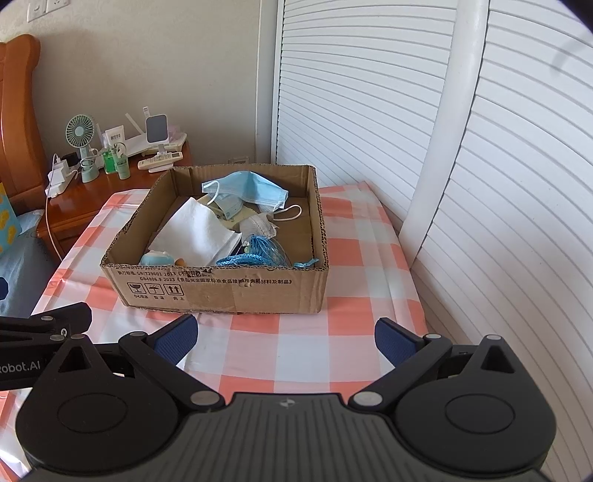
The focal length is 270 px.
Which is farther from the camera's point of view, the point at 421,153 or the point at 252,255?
the point at 421,153

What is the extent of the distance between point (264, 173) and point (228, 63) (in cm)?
65.7

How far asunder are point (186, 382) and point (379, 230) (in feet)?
1.41

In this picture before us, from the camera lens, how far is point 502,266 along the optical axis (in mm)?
265

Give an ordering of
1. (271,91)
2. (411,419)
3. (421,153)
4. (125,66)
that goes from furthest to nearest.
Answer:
(271,91)
(125,66)
(421,153)
(411,419)

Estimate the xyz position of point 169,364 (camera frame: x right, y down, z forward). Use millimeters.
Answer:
(-33, 31, 68)

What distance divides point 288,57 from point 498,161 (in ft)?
2.50

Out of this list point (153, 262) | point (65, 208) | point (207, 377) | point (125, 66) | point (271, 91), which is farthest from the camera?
point (271, 91)

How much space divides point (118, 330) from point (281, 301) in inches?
8.16

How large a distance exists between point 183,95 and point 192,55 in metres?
0.15

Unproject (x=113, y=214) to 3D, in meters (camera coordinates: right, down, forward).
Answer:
(-0.336, -0.078, 0.454)

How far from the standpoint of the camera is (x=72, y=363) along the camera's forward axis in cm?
6.2

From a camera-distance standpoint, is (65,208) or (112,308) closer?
(112,308)

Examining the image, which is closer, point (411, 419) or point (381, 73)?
point (411, 419)

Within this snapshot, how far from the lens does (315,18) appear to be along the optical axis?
0.53 meters

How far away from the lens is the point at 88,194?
616 millimetres

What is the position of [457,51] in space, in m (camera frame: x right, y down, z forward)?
(0.213, -0.253, 0.224)

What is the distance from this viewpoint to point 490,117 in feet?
0.75

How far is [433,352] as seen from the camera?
0.07 metres

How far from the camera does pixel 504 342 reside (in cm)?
7.0

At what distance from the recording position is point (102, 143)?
0.75m

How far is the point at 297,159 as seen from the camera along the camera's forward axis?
868mm

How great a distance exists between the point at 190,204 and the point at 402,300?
12.54 inches
